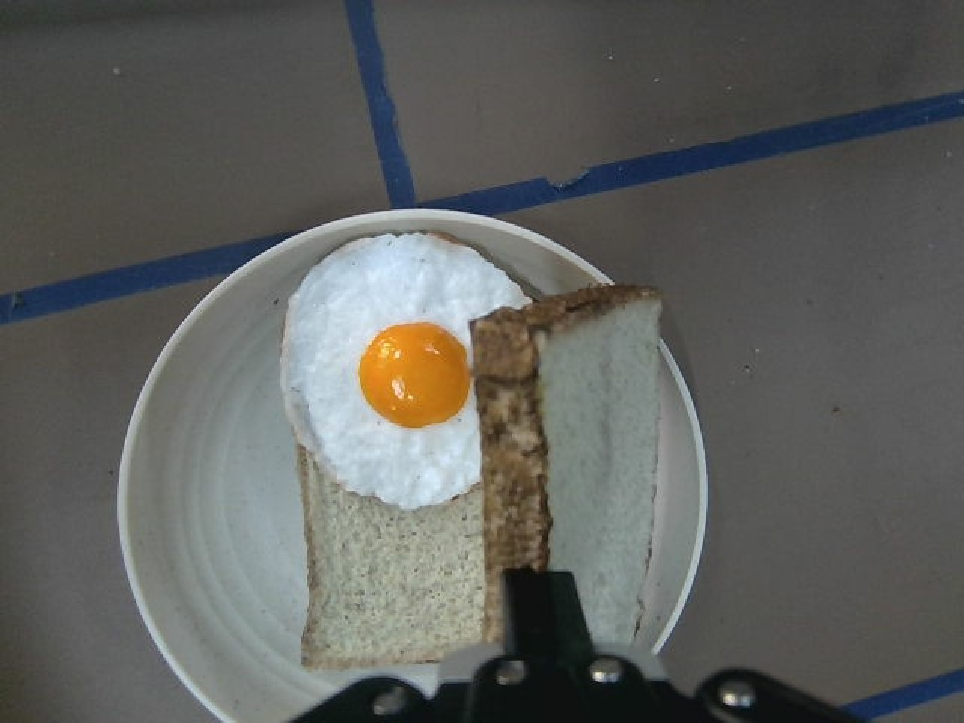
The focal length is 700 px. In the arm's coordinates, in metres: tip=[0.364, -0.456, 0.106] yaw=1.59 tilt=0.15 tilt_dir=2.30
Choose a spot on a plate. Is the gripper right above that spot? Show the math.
Plate: pixel (208, 503)
Spot straight below the gripper: (491, 521)
Offset right in the picture ≈ -0.099 m
Offset up in the picture ≈ 0.009 m
Picture right, in the arm's axes = (cos(yaw), sin(yaw)) = (cos(1.59), sin(1.59)) = (-0.019, 1.000)
Picture up, in the arm's axes = (-sin(yaw), cos(yaw)) = (-1.000, -0.019)
Move = offset right · picture right + offset up · picture up = -0.099 · (-0.019, 1.000) + 0.009 · (-1.000, -0.019) = (-0.007, -0.099) m
Target = tip + move = (0.364, -0.456) + (-0.007, -0.099) = (0.357, -0.555) m
Length of the move = √((-0.007)² + (-0.099)²) = 0.099 m
Lined up (within 0.02 m)? 0.099 ≥ 0.02, so no
